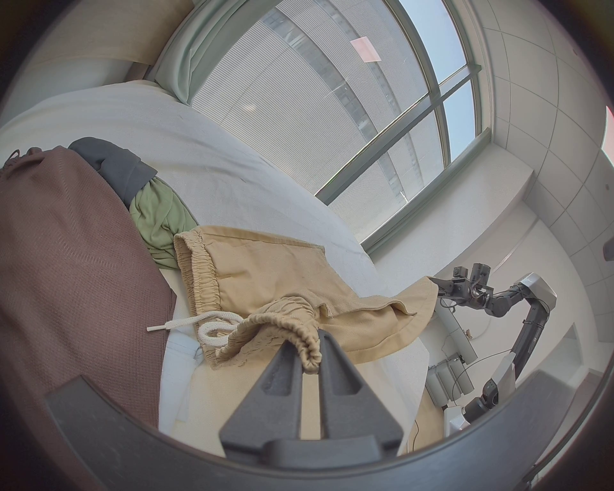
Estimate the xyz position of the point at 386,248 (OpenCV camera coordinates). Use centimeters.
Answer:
(106.6, 3.3, 208.4)

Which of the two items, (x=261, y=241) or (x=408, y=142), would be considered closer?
(x=261, y=241)

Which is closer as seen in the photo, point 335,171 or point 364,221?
point 335,171

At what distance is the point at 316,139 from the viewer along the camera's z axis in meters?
1.181

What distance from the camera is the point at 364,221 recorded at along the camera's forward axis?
197.2 cm

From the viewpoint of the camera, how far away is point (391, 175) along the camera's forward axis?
1.579 meters

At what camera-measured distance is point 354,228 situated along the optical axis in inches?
78.87

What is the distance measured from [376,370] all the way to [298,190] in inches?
39.90

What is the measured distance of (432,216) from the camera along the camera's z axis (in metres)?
1.784

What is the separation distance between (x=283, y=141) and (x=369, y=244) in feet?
5.139

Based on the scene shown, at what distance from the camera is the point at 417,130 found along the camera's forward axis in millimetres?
1260

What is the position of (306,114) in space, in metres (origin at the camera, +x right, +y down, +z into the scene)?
(-0.001, -0.961, 1.012)

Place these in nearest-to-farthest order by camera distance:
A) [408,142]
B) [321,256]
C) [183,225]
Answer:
[183,225], [321,256], [408,142]

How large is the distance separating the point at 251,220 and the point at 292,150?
3.450ft

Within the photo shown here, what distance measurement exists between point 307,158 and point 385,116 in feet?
2.738

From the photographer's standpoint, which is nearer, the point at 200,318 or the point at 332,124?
the point at 200,318

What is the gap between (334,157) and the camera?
134.9 centimetres

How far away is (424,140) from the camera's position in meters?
1.368

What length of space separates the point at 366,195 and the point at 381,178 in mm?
243

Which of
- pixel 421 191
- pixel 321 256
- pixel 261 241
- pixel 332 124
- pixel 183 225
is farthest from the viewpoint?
pixel 421 191

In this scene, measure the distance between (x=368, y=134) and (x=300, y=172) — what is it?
2.378ft

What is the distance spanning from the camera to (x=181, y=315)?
0.152 m

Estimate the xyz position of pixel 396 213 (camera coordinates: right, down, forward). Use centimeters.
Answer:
(113.1, -41.2, 193.0)
